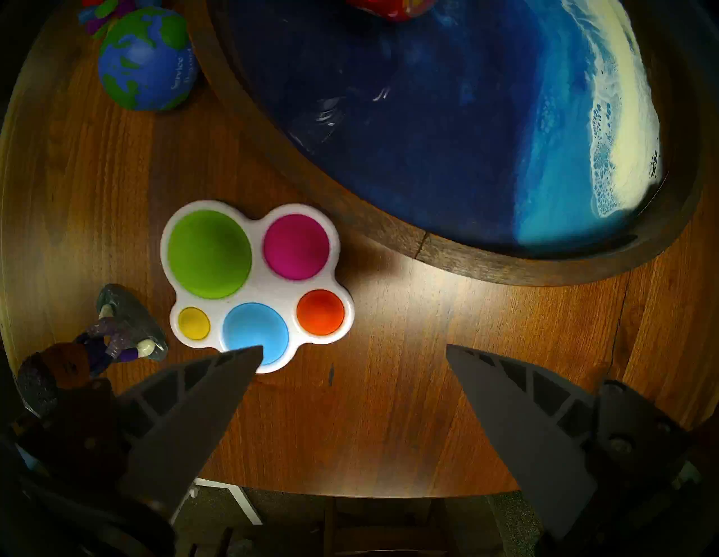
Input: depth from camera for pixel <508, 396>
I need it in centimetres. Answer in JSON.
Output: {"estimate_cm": 7.3}
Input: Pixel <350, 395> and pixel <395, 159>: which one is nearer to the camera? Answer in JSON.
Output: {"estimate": "pixel <395, 159>"}
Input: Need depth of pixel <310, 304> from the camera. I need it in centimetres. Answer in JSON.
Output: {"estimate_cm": 18.6}
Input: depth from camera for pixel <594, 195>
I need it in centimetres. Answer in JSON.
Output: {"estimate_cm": 16.6}
